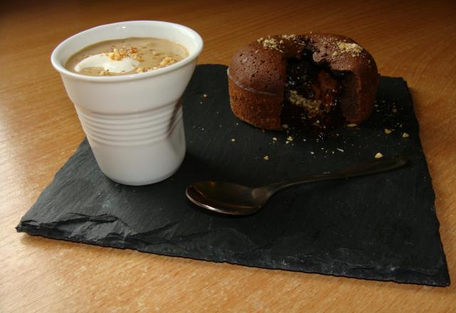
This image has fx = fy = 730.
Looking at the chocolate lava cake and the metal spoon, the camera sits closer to the metal spoon.
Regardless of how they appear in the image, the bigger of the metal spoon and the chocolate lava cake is the metal spoon.
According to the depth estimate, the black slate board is 38.2cm from the camera.
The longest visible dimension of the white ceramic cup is 8.8cm.
